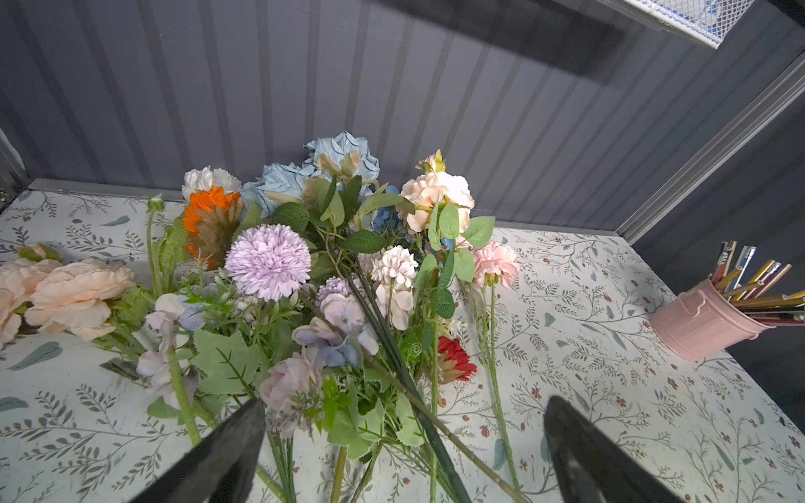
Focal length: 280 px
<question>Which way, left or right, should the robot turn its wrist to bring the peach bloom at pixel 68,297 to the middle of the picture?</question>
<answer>left</answer>
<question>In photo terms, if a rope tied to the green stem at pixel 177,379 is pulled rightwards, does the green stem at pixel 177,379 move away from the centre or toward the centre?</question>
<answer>toward the centre</answer>
